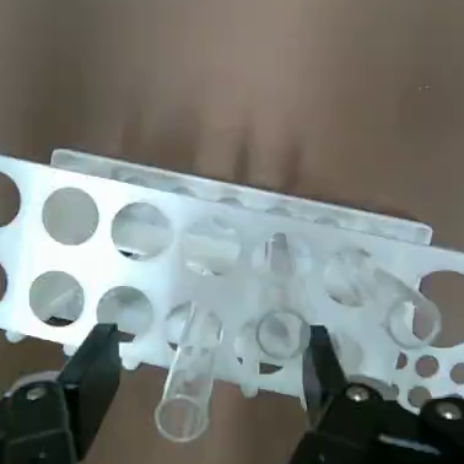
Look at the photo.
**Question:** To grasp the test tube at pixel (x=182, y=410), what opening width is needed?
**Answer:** 1.5 cm

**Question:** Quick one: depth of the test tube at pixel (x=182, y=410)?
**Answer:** 14.4 cm

